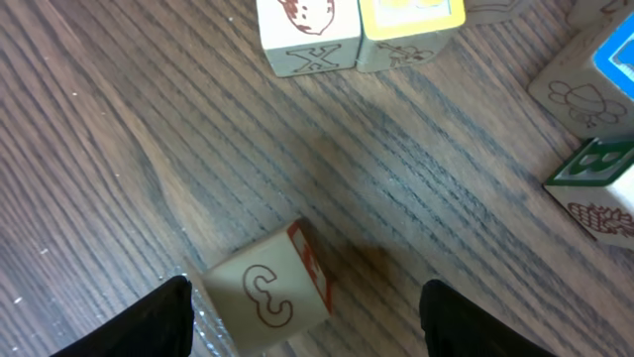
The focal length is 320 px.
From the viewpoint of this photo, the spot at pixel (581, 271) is 12.2 cm away.
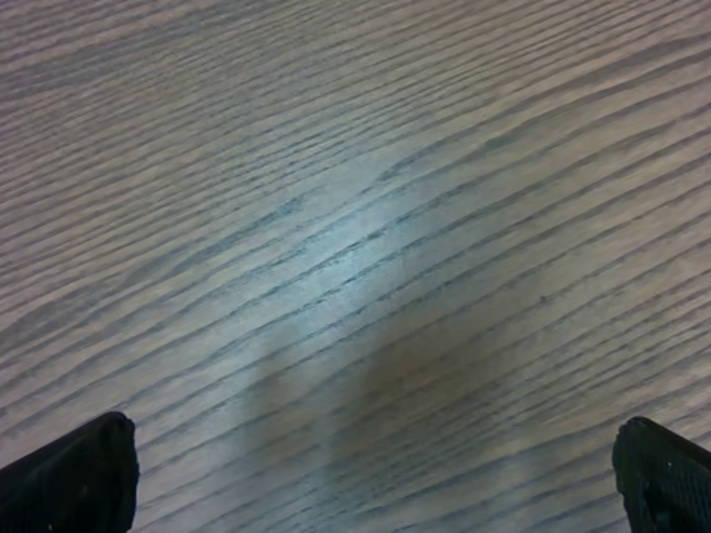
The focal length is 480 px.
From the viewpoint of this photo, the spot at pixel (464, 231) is 18.5 cm away.
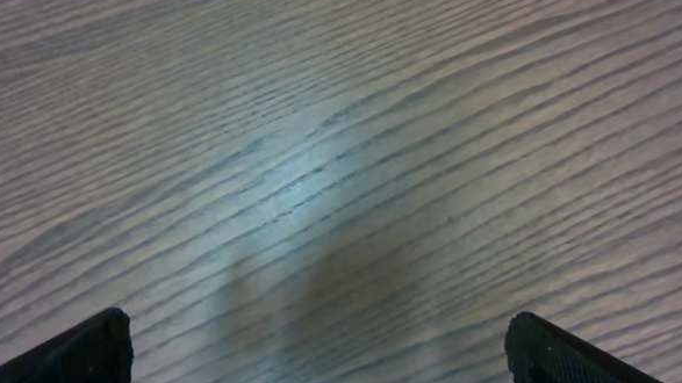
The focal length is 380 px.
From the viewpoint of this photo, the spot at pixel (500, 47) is 19.6 cm away.
